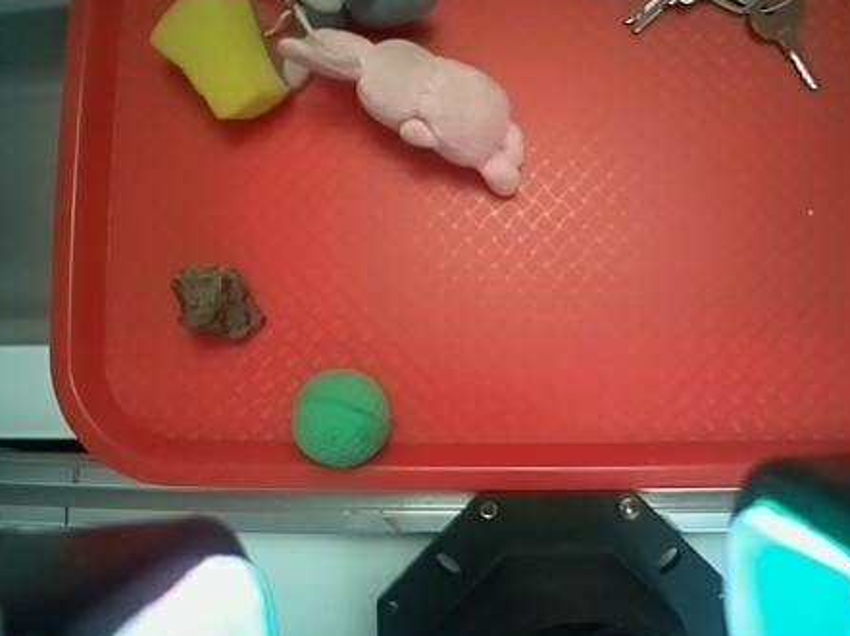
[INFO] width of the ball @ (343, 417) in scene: 0.04 meters
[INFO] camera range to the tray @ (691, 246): 0.28 meters
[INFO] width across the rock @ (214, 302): 0.03 meters
